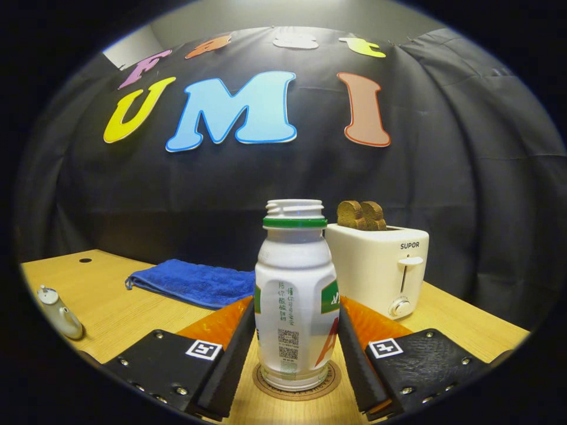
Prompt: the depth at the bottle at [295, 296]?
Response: It's roughly 9.1 cm from the lens.

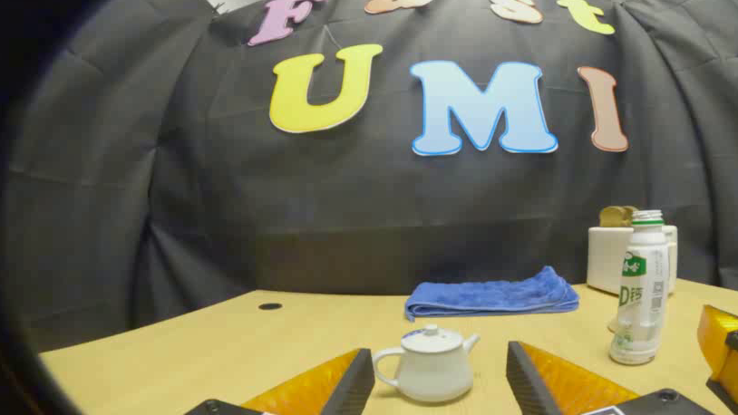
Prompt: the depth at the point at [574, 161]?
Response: It's roughly 60.0 cm from the lens.

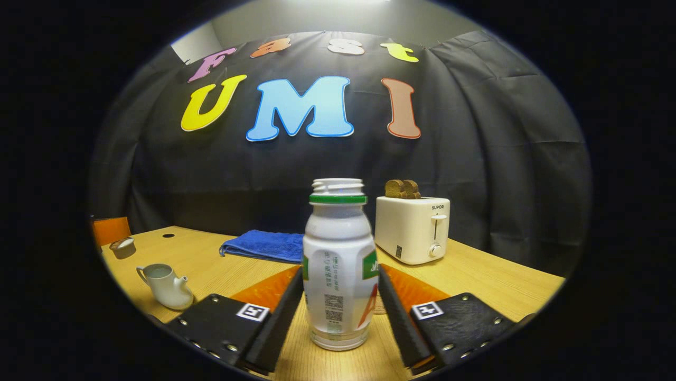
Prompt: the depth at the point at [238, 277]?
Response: It's roughly 26.6 cm from the lens.

